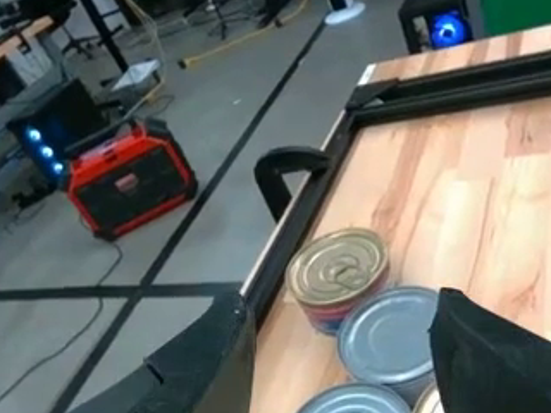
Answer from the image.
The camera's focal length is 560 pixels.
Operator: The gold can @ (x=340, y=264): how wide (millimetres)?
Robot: 84 mm.
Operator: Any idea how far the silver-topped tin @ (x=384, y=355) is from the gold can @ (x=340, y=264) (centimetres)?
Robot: 9.8 cm.
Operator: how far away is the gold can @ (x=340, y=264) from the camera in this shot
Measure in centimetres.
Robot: 45.5 cm.
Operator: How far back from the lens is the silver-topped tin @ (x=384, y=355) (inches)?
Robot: 14.9 in.
